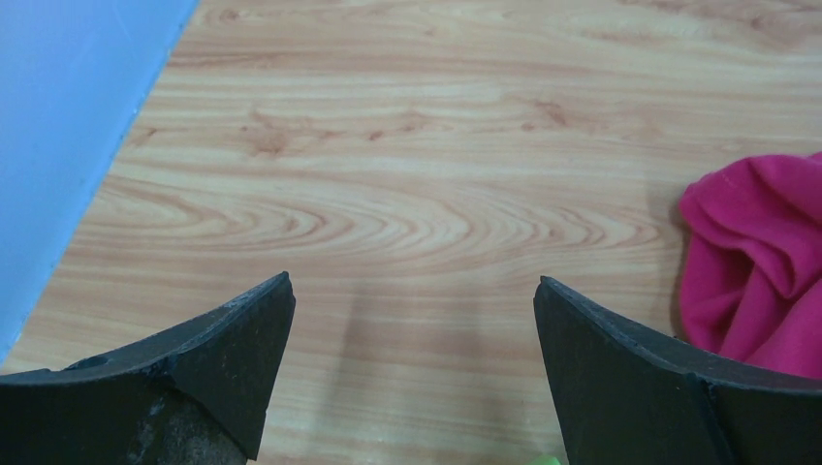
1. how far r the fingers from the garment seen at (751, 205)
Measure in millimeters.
149 mm
